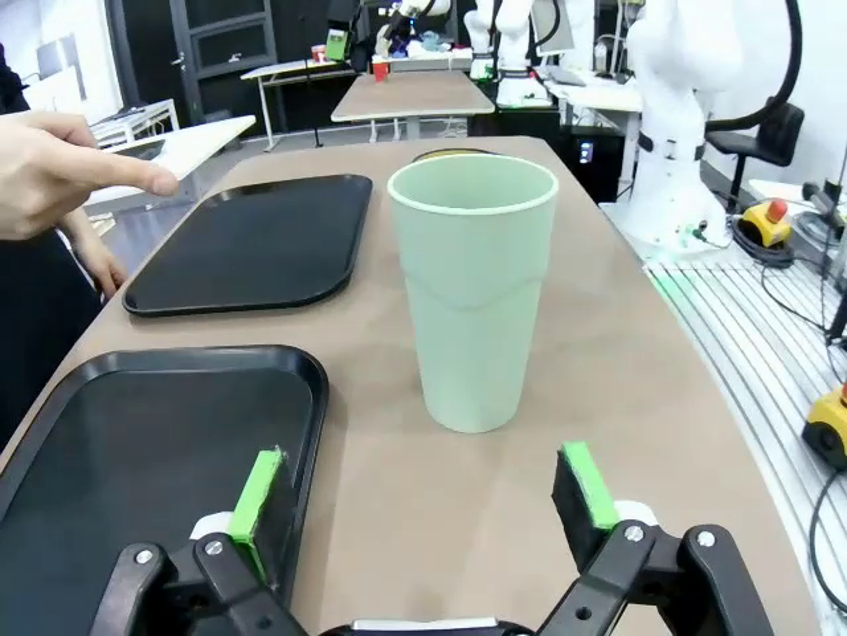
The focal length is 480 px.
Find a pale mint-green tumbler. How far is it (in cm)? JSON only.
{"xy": [471, 212], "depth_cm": 20.7}
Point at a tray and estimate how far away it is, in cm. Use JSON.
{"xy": [266, 245], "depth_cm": 54.8}
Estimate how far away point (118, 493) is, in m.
0.272
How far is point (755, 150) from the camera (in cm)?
218.3
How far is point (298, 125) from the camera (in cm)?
443.9
